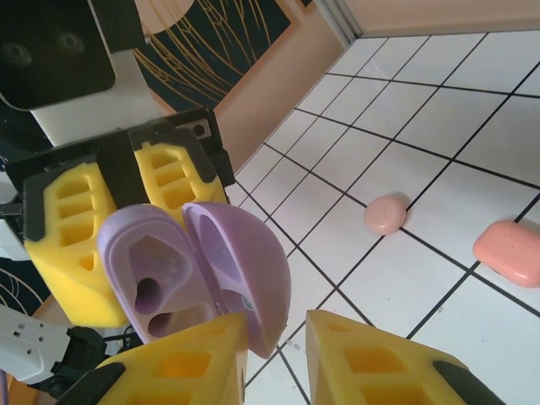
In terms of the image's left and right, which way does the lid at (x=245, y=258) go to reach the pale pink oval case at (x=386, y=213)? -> Right.
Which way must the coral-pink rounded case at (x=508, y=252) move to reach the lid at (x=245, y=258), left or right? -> Left.
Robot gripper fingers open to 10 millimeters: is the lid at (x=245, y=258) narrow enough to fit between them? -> No.
